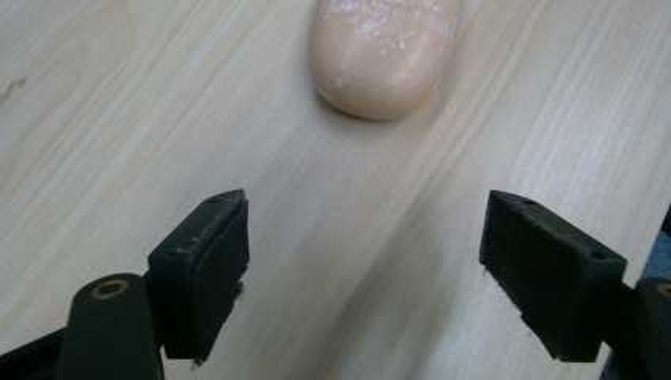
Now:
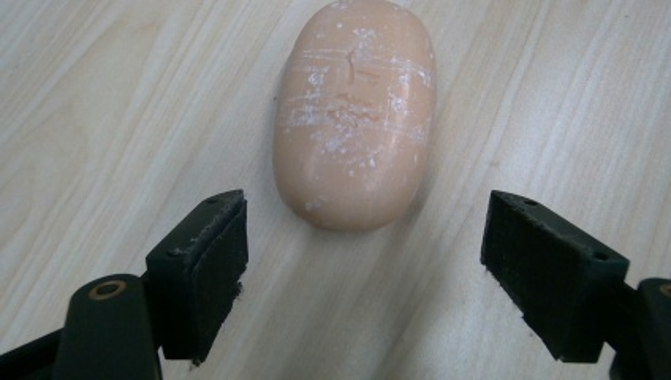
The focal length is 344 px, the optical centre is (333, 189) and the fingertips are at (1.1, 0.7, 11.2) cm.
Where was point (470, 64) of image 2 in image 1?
out of view
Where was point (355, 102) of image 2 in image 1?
out of view
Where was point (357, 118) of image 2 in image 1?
[392, 7]
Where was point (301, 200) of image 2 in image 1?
[333, 76]
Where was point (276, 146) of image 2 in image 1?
[313, 33]
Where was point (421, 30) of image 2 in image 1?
out of view
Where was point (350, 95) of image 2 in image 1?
out of view
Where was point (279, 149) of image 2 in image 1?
[317, 33]
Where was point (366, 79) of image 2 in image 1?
out of view
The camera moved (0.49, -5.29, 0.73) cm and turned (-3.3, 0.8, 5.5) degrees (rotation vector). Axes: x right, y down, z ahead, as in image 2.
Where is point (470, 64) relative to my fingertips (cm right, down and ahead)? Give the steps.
In image 1: out of view, so can't triangulate
Depth ~ 14.7 cm
Right of the camera = (x - centre x) * depth / focal length = (470 - 333) * 14.7 / 344 = 5.9 cm
Down from the camera = (y - centre y) * depth / focal length = (64 - 189) * 14.7 / 344 = -5.3 cm
From the fingertips = (right, down, depth) - fingertips = (5.9, -5.3, 14.7) - (1.1, 0.7, 11.2) = (4.8, -6.0, 3.5) cm
Between the fingers? no
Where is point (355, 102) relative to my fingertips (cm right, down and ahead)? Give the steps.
In image 1: out of view, so can't triangulate
Depth ~ 11.8 cm
Right of the camera = (x - centre x) * depth / focal length = (355 - 333) * 11.8 / 344 = 0.8 cm
Down from the camera = (y - centre y) * depth / focal length = (102 - 189) * 11.8 / 344 = -3.0 cm
From the fingertips = (right, down, depth) - fingertips = (0.8, -3.0, 11.8) - (1.1, 0.7, 11.2) = (-0.3, -3.7, 0.6) cm
Between the fingers? no
